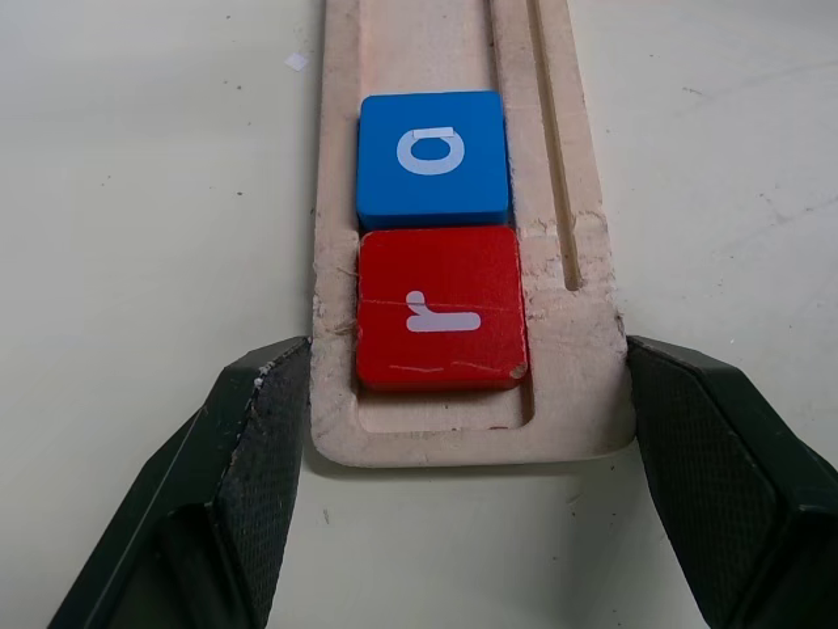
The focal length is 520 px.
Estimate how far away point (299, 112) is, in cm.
13.0
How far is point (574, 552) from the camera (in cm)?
9.3
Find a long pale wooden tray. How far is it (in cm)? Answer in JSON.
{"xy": [388, 46], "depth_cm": 13.0}
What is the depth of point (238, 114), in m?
0.130
